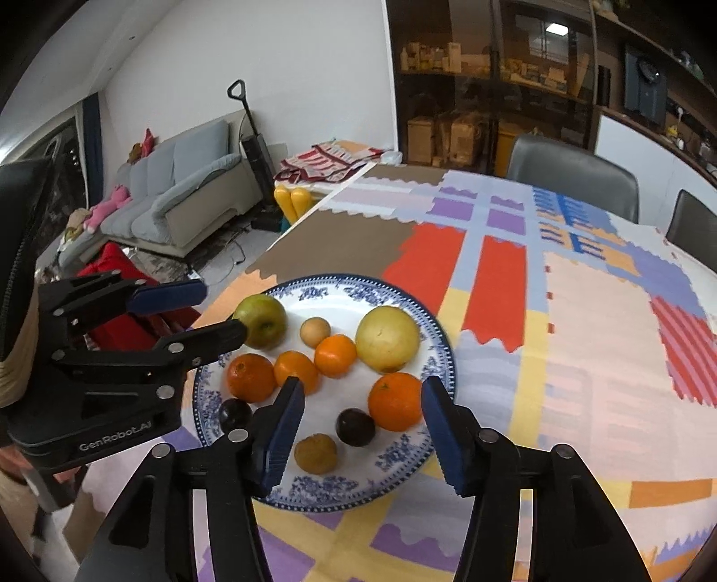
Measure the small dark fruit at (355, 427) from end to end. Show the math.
Real span ≈ 2.6 cm
Opposite edges: (335, 427), (375, 427)
Span in the image = 375 − 335 = 40 px
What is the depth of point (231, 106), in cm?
147.4
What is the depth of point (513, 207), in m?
0.392
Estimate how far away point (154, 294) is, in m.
0.130
